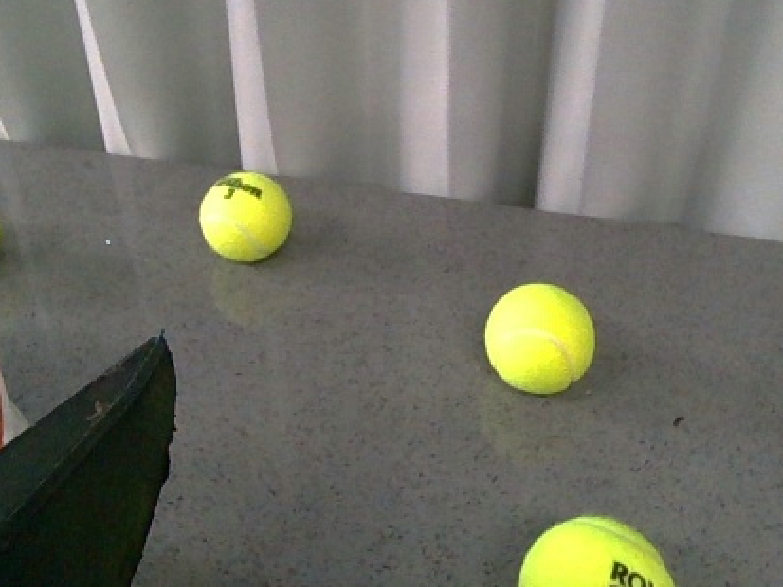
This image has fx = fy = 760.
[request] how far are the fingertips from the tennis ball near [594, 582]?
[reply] 246 mm
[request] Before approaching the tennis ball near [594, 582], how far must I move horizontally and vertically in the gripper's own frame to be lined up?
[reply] right: 63 mm, then down: 214 mm
